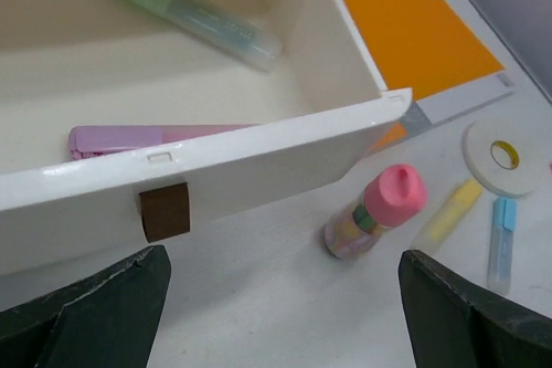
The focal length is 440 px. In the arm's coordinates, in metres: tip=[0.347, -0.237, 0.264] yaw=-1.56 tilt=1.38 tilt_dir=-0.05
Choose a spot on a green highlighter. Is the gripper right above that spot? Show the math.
Green highlighter: pixel (201, 16)
Going straight down, the gripper lands at: (201, 362)
Error right in the picture ~ -0.040 m
Error up in the picture ~ 0.176 m
Picture right, in the arm's axes = (cos(yaw), sin(yaw)) = (cos(-1.56), sin(-1.56)) = (0.011, -1.000)
Picture up, in the arm's axes = (-sin(yaw), cos(yaw)) = (1.000, 0.011)
Move = error right * picture right + error up * picture up = -0.040 * (0.011, -1.000) + 0.176 * (1.000, 0.011) = (0.176, 0.042) m
New position = tip + move = (0.347, -0.237) + (0.176, 0.042) = (0.523, -0.195) m
Length of the move = sqrt(0.176**2 + 0.042**2) = 0.181 m
Lined up (within 0.02 m)? 0.181 >= 0.02, so no
